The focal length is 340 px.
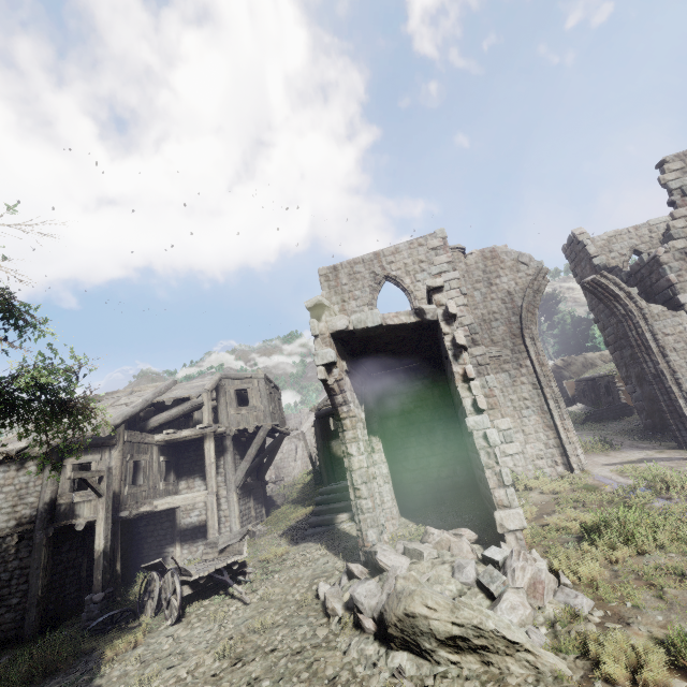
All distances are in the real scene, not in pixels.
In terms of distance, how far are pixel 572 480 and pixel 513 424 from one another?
2.40m

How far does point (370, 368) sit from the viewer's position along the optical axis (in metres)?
13.3

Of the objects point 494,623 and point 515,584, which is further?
point 515,584

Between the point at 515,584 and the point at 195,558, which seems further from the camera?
the point at 195,558

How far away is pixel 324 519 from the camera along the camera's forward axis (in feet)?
45.1

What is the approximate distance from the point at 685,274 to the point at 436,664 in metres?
15.6

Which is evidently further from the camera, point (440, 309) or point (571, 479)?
point (571, 479)

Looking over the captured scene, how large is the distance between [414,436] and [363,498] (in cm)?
524

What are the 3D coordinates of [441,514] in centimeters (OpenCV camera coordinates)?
(301, 524, 1052)

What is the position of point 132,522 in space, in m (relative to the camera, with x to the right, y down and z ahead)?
(-9.94, 8.42, 16.19)

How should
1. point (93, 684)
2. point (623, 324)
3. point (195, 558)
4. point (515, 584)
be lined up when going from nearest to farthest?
point (515, 584), point (93, 684), point (623, 324), point (195, 558)

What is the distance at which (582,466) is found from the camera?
1173 centimetres

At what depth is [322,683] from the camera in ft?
15.9

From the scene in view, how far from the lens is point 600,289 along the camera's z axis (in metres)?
13.4

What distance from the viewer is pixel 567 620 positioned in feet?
15.8

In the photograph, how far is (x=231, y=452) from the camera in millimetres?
17250

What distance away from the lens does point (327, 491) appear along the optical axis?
15.6 m

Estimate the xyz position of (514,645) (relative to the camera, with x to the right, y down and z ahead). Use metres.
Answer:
(2.08, 3.66, 4.16)

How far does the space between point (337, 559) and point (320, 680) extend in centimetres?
482

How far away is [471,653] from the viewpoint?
14.4 ft

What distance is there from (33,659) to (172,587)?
113 inches

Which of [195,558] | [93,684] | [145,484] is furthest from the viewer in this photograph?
[195,558]

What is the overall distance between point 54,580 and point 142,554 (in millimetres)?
4474
